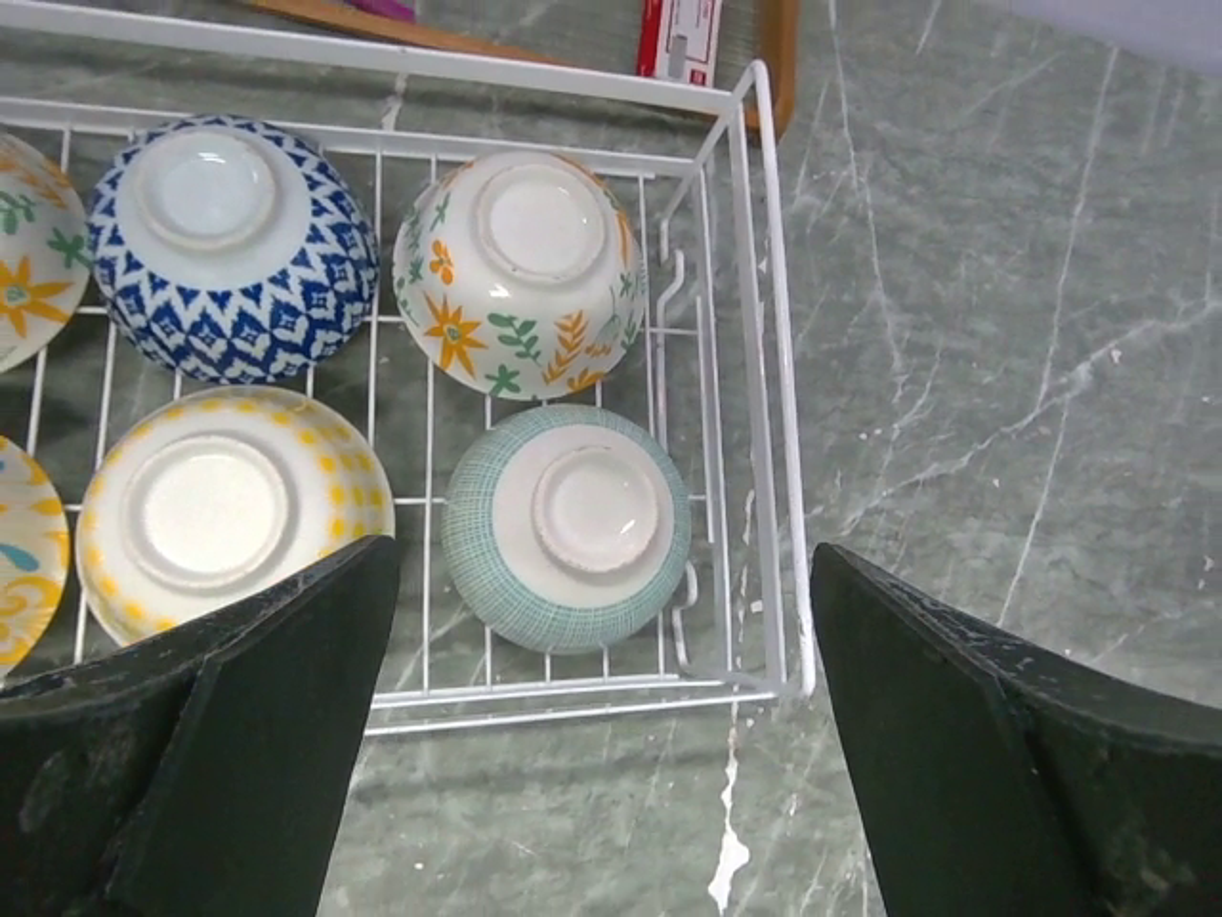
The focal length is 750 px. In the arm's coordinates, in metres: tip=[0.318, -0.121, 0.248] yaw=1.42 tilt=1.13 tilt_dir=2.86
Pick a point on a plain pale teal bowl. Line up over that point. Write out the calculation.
Plain pale teal bowl: pixel (541, 625)
Going straight down, the gripper lands at: (518, 601)
Offset right in the image ≈ 0.010 m
Offset up in the image ≈ -0.009 m
Image right, in the arm's axes = (cos(yaw), sin(yaw)) = (cos(1.42), sin(1.42)) = (0.150, 0.989)
Image up, in the arm's axes = (-sin(yaw), cos(yaw)) = (-0.989, 0.150)
Move = offset right × image right + offset up × image up = 0.010 × (0.150, 0.989) + (-0.009) × (-0.989, 0.150) = (0.010, 0.009) m
Goal = tip + move = (0.318, -0.121) + (0.010, 0.009) = (0.328, -0.112) m
Length of the move = √(0.010² + 0.009²) = 0.013 m
Lined up to begin with (within 0.02 m)? 0.013 < 0.02, so yes
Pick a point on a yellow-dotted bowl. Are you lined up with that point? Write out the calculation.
Yellow-dotted bowl: pixel (239, 486)
Going straight down, the gripper lands at: (518, 601)
Offset right in the image ≈ -0.102 m
Offset up in the image ≈ 0.037 m
Image right, in the arm's axes = (cos(yaw), sin(yaw)) = (cos(1.42), sin(1.42)) = (0.150, 0.989)
Image up, in the arm's axes = (-sin(yaw), cos(yaw)) = (-0.989, 0.150)
Move = offset right × image right + offset up × image up = -0.102 × (0.150, 0.989) + 0.037 × (-0.989, 0.150) = (-0.052, -0.095) m
Goal = tip + move = (0.318, -0.121) + (-0.052, -0.095) = (0.266, -0.216) m
Length of the move = √((-0.052)² + (-0.095)²) = 0.108 m
Lined up (within 0.02 m)? 0.108 ≥ 0.02, so no
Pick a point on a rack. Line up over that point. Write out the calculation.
Rack: pixel (728, 644)
Going straight down, the gripper lands at: (518, 601)
Offset right in the image ≈ 0.122 m
Offset up in the image ≈ -0.015 m
Image right, in the arm's axes = (cos(yaw), sin(yaw)) = (cos(1.42), sin(1.42)) = (0.150, 0.989)
Image up, in the arm's axes = (-sin(yaw), cos(yaw)) = (-0.989, 0.150)
Move = offset right × image right + offset up × image up = 0.122 × (0.150, 0.989) + (-0.015) × (-0.989, 0.150) = (0.033, 0.118) m
Goal = tip + move = (0.318, -0.121) + (0.033, 0.118) = (0.351, -0.003) m
Length of the move = √(0.033² + 0.118²) = 0.123 m
Lined up to begin with (within 0.02 m)? 0.123 ≥ 0.02, so no
